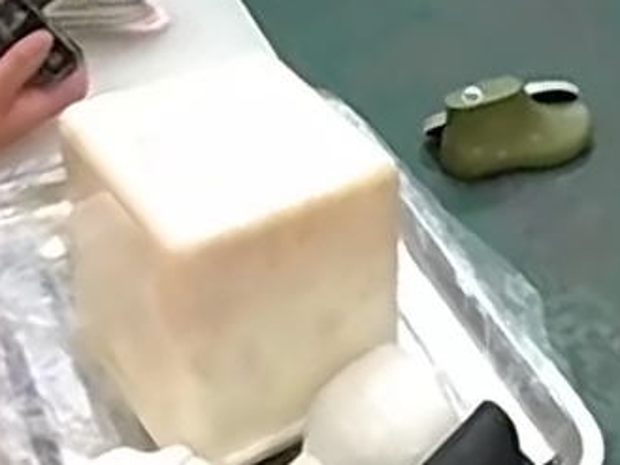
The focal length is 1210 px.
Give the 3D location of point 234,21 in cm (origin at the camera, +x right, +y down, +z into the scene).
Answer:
(-6.3, -17.9, 103.9)

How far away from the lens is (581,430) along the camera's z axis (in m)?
0.679

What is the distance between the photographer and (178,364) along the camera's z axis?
629 millimetres

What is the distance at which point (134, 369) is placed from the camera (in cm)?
73.0

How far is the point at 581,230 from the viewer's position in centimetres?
91.3

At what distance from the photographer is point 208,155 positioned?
25.71 inches

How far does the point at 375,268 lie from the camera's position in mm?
652

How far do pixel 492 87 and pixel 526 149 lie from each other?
0.059m

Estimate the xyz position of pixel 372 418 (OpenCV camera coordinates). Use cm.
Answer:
(3.3, 9.5, 63.6)

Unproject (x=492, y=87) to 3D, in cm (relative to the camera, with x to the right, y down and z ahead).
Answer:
(14.2, -11.2, 93.0)

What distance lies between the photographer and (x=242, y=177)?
64.0 centimetres

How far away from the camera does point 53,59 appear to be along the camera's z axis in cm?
90.9

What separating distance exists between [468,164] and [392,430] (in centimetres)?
36.9

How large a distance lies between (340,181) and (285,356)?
0.320 feet

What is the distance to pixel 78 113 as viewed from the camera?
26.56 inches
